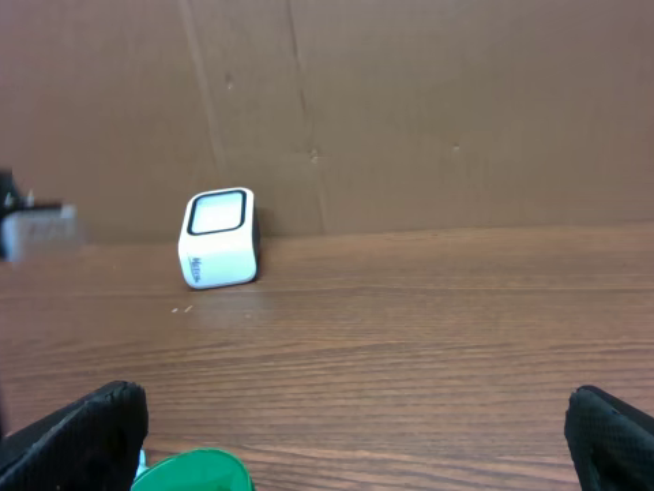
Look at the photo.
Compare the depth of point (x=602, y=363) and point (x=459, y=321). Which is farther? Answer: My answer is point (x=459, y=321).
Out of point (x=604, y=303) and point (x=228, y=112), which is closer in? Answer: Pretty sure it's point (x=604, y=303).
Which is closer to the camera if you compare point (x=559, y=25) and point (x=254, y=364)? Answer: Point (x=254, y=364) is in front.
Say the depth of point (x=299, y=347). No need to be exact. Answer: Roughly 423 millimeters.
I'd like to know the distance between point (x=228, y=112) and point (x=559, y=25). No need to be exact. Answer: That's roughly 427 millimeters.
